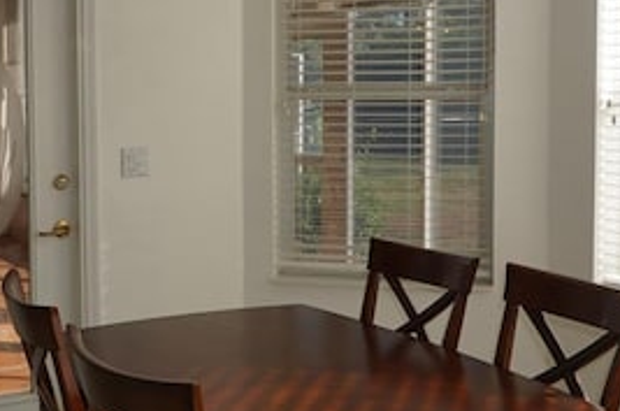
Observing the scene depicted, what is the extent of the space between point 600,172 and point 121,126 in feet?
6.11

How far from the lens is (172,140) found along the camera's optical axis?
4041mm

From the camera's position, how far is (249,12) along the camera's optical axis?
13.6 feet

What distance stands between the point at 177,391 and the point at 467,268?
1331mm

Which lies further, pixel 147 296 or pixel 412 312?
pixel 147 296

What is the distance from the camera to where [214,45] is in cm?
410

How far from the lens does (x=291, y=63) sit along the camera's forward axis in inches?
164

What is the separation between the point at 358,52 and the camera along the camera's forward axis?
13.5 feet

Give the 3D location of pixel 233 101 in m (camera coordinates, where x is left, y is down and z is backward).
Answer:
(0.33, -0.45, -4.17)

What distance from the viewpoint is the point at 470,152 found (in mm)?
4045

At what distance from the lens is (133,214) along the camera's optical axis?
157 inches

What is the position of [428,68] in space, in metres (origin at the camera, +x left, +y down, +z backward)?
(-0.48, -0.56, -4.05)

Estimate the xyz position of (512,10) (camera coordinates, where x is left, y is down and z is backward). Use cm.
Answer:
(-79, -77, -391)

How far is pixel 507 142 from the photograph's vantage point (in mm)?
3958

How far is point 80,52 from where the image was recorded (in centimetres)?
380

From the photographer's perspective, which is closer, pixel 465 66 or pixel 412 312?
pixel 412 312

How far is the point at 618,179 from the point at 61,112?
2150 millimetres

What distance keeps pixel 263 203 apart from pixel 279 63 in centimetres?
59

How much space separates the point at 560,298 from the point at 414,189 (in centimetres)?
168

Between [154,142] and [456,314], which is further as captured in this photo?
[154,142]

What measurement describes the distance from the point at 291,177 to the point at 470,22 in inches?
38.5
